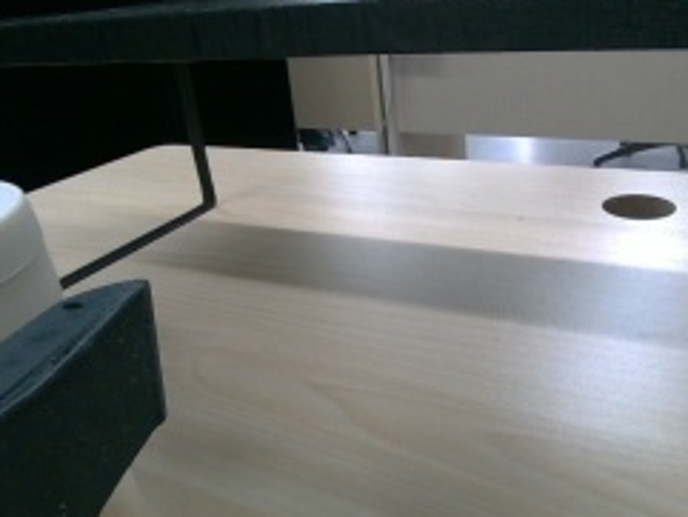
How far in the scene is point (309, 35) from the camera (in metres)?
0.26

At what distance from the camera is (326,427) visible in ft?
1.24

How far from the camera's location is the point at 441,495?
1.040 feet

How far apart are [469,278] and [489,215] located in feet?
0.48

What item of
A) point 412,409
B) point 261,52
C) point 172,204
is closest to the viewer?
point 261,52

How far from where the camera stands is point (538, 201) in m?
0.67

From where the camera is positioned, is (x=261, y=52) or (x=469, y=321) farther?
(x=469, y=321)

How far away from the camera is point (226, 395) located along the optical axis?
0.42 meters

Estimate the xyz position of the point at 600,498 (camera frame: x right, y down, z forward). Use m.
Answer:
(0.128, 0.120, 0.298)

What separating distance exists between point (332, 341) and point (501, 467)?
174mm

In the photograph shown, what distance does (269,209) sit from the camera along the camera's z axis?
74.2cm

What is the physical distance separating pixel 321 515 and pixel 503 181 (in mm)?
521

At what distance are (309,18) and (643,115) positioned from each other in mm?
1480

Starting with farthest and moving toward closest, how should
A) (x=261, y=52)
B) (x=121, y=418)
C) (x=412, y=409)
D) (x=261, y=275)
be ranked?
(x=261, y=275) > (x=412, y=409) > (x=261, y=52) > (x=121, y=418)

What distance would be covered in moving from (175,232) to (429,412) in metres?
0.43

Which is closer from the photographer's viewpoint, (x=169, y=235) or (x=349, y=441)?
(x=349, y=441)

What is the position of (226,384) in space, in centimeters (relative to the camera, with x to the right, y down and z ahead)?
(-7.9, 8.6, 43.4)

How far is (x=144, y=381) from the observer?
0.293ft

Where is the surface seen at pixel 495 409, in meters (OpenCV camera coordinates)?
(0.092, 0.092, 0.370)

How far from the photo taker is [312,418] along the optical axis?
0.39 meters

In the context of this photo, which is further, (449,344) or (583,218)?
(583,218)

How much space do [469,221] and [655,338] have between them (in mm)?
260

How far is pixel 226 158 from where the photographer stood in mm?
984
